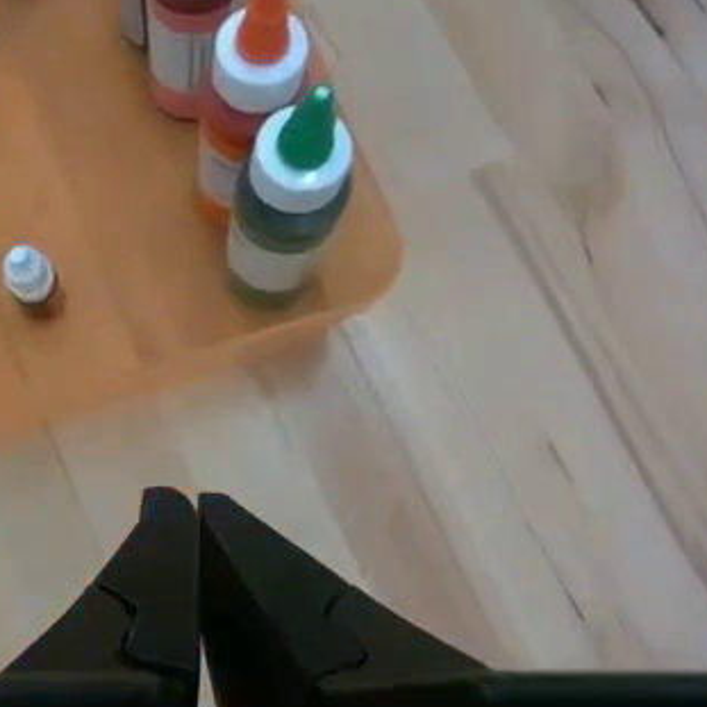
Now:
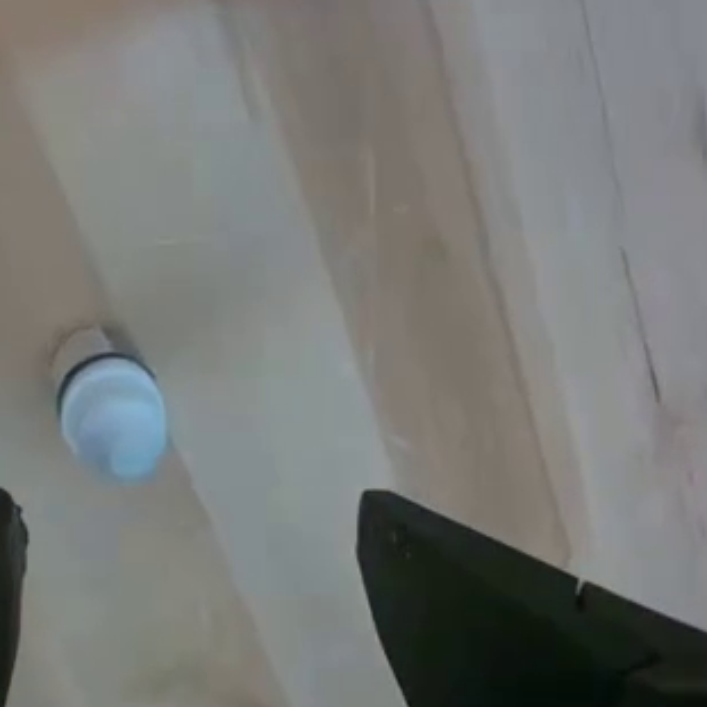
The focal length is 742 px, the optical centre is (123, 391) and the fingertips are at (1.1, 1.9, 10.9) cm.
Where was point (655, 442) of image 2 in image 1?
[586, 653]
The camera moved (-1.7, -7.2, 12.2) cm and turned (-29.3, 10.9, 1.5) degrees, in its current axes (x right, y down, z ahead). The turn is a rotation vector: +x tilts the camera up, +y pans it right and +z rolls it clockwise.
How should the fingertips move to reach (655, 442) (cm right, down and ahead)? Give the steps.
Match in image 1: (586, 653)
Lens distortion: small
Without the rotation = (586, 653) rotated by (29.3, -10.9, -1.5) degrees = (396, 247)
Shift in x = 396 − 655 = -259 px
Pixels from centre = 396 − 123 = 273 px
Depth = (focal length × move right − pixels from centre × move ahead) / shift = (742 × (-1.7) − 273 × 12.2) / (-259) = (-1261.4 − 3330.6) / (-259) = -4592 / (-259) = 17.7 cm
Right of the camera = (x − centre x) × depth / focal length = (655 − 123) × 17.7 / 742 = 12.7 cm
Down from the camera = (y − centre y) × depth / focal length = (442 − 391) × 17.7 / 742 = 1.2 cm
From the fingertips = (right, down, depth) − fingertips = (12.7, 1.2, 17.7) − (1.1, 1.9, 10.9) = (11.6, -0.7, 6.8) cm
Is that point where the fingertips would close? no
